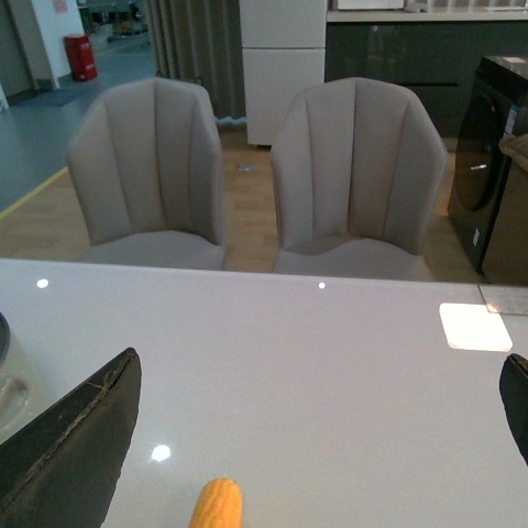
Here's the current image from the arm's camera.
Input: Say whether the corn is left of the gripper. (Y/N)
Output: Y
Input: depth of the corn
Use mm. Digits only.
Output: 372
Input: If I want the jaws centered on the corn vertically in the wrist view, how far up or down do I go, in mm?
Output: 291 down
